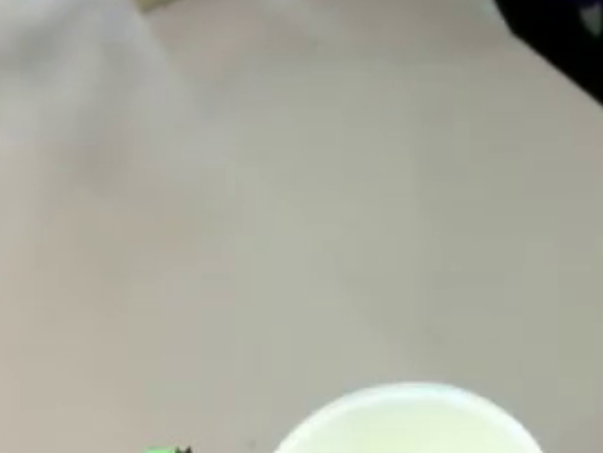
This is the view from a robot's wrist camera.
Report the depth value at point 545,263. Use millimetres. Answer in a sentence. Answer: Looking through the camera, point 545,263 is about 456 millimetres away.
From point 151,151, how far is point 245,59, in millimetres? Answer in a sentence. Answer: The segment joining point 151,151 and point 245,59 has a length of 117 millimetres.
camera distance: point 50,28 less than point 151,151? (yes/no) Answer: no
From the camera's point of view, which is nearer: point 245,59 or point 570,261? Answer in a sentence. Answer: Between point 245,59 and point 570,261, the one that comes first in depth is point 570,261.
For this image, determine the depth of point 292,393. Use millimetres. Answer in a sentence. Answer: In camera coordinates, point 292,393 has a depth of 447 millimetres.
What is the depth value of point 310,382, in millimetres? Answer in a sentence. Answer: The z-distance from the camera to point 310,382 is 448 millimetres.
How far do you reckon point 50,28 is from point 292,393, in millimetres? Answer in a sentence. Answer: Point 50,28 and point 292,393 are 560 millimetres apart.
